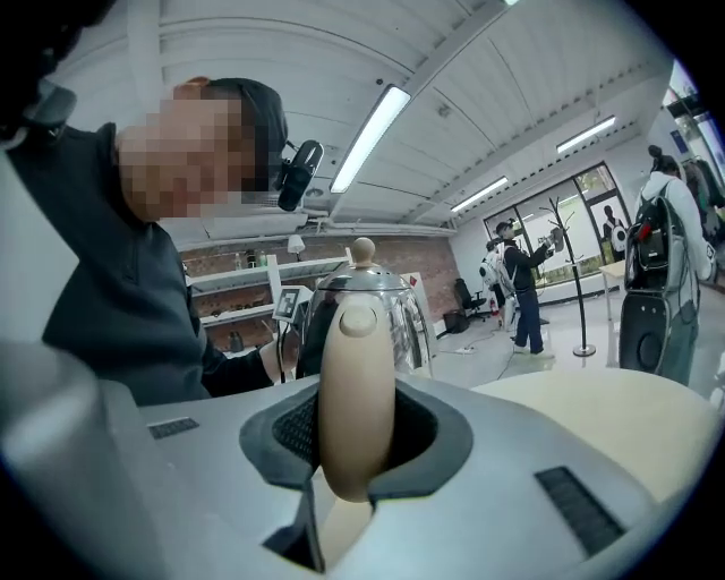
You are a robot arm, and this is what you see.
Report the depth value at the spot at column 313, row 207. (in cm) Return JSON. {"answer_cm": 266.5}
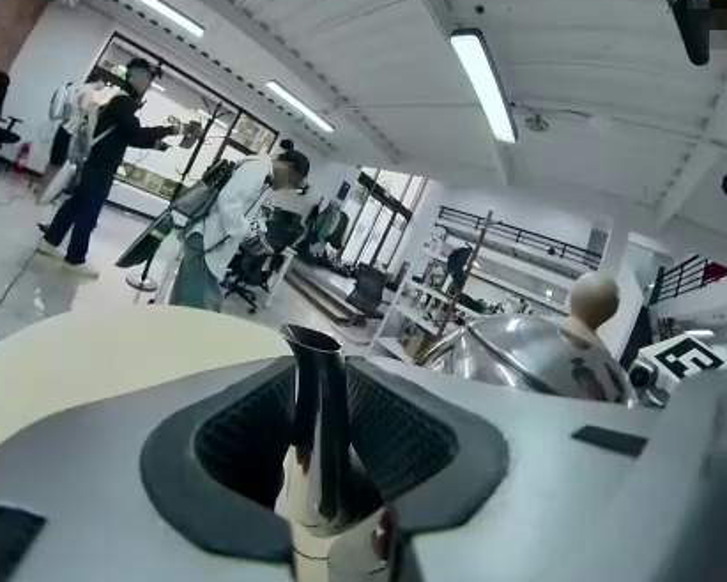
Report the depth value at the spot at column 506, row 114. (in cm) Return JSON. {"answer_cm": 173.0}
